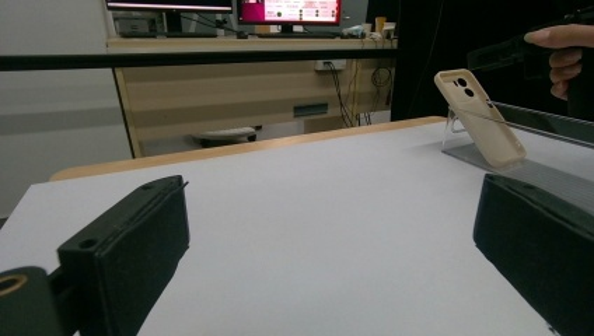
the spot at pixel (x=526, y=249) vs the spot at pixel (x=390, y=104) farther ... The spot at pixel (x=390, y=104).
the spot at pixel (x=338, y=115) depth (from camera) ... 1759 millimeters.
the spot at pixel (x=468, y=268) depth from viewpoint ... 247 millimeters.
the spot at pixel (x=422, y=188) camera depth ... 371 millimeters.
